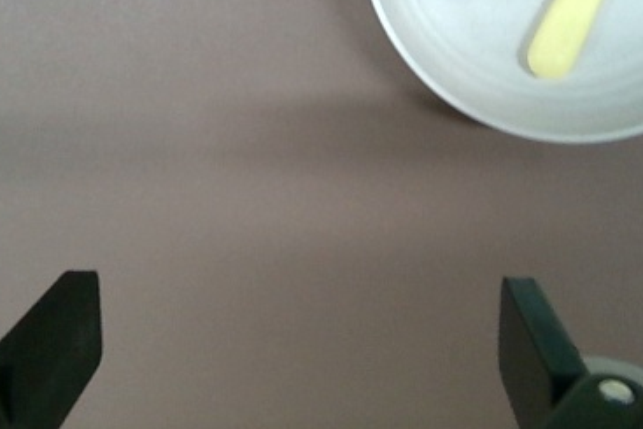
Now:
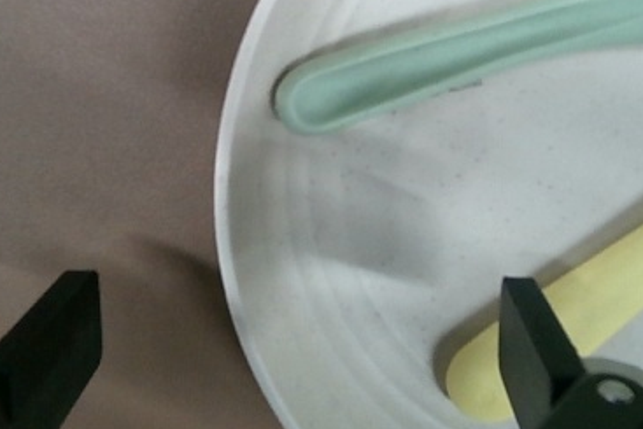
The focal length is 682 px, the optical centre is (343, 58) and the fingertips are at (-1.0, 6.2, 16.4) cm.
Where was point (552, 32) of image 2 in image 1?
out of view
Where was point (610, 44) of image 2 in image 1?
out of view
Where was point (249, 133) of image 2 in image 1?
out of view
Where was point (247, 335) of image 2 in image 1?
[426, 75]
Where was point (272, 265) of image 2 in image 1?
[420, 45]
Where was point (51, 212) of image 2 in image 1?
[293, 85]
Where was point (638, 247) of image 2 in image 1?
out of view
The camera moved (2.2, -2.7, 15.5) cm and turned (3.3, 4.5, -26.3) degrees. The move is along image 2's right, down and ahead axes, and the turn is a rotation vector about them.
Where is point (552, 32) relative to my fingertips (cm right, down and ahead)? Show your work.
In image 1: out of view, so can't triangulate
Estimated depth: about 15.7 cm
Right of the camera = (x - centre x) * depth / focal length = (552 - 343) * 15.7 / 682 = 4.8 cm
Down from the camera = (y - centre y) * depth / focal length = (32 - 58) * 15.7 / 682 = -0.6 cm
From the fingertips = (right, down, depth) - fingertips = (4.8, -0.6, 15.7) - (-1.0, 6.2, 16.4) = (5.8, -6.8, -0.7) cm
Between the fingers? no
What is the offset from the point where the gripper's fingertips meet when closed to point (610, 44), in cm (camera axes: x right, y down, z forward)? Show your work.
In image 1: out of view, so can't triangulate
Estimated depth: about 15.9 cm
Right of the camera = (x - centre x) * depth / focal length = (610 - 343) * 15.9 / 682 = 6.2 cm
Down from the camera = (y - centre y) * depth / focal length = (44 - 58) * 15.9 / 682 = -0.3 cm
From the fingertips = (right, down, depth) - fingertips = (6.2, -0.3, 15.9) - (-1.0, 6.2, 16.4) = (7.2, -6.5, -0.5) cm
Between the fingers? no
